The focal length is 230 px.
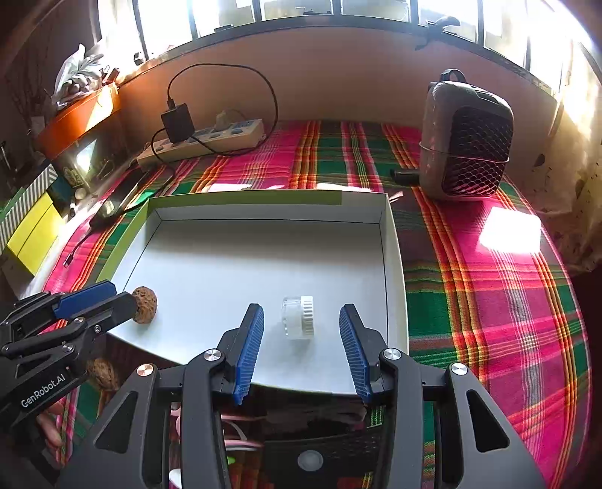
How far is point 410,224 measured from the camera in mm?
202

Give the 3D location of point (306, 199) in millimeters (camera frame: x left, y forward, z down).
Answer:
(-6, 190, -44)

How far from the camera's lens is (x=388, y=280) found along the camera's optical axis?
15.9 centimetres

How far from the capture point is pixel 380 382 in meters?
0.07

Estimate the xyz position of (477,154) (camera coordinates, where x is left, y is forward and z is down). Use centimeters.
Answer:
(-17.4, 16.1, -9.6)

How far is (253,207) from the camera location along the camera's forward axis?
204 mm

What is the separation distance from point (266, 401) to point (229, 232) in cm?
15.0

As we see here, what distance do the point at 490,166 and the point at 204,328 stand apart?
1.002ft

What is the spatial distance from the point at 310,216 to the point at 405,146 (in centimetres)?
23.1

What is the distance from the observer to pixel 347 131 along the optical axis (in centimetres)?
35.1

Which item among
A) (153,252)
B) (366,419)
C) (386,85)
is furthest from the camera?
(386,85)

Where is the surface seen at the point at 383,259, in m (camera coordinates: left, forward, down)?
(-0.067, 0.175, 0.006)

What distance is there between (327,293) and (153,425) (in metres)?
0.14

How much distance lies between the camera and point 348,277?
169mm

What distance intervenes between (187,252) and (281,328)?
11.7 cm

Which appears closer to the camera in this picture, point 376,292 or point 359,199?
point 376,292

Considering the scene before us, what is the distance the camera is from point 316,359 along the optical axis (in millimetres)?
135

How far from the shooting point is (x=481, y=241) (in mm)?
180

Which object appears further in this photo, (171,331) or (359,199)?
(359,199)

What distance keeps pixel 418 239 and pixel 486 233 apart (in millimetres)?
91

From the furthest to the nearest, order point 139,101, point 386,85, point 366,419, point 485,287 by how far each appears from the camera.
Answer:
point 139,101 → point 386,85 → point 485,287 → point 366,419

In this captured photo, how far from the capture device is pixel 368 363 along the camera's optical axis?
0.237ft

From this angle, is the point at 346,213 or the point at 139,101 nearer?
the point at 346,213
